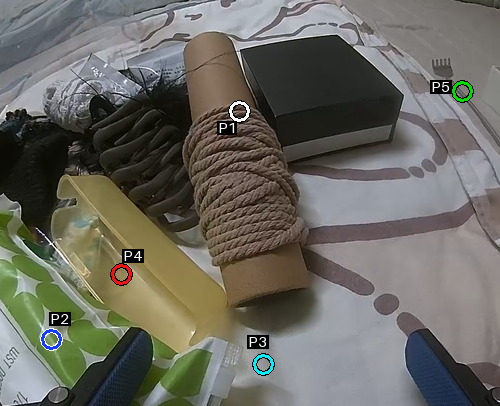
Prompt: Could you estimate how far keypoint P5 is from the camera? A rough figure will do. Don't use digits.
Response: two hundred seventy millimetres

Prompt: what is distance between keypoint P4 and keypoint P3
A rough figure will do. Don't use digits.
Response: one hundred one millimetres

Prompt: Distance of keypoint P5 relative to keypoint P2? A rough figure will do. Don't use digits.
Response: four hundred eleven millimetres

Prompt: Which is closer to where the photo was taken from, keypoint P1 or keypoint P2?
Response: keypoint P2

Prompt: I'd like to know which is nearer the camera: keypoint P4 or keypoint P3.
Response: keypoint P3

